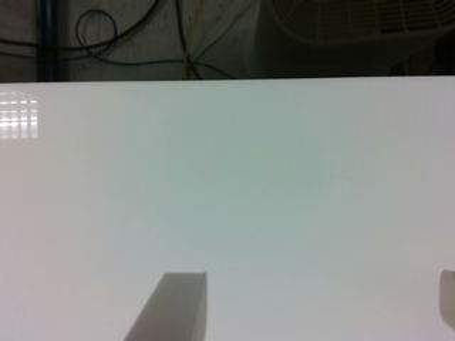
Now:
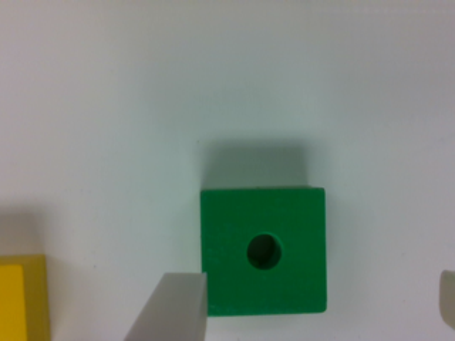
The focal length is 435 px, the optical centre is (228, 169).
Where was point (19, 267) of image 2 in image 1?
out of view
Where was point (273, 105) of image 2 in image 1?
out of view
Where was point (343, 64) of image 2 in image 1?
out of view
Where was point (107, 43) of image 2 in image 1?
out of view
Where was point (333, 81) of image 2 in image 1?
out of view
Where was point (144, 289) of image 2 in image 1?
out of view
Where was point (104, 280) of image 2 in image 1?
out of view
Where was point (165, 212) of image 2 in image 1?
out of view
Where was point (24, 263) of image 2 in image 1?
out of view
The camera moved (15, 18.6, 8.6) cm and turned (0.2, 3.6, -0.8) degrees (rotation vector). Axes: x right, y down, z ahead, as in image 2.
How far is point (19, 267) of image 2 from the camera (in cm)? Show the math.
Same point in image 1: out of view, so can't triangulate
Depth by eye ≈ 19.4 cm
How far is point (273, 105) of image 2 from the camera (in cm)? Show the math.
Same point in image 1: out of view, so can't triangulate
Depth by eye ≈ 22.2 cm
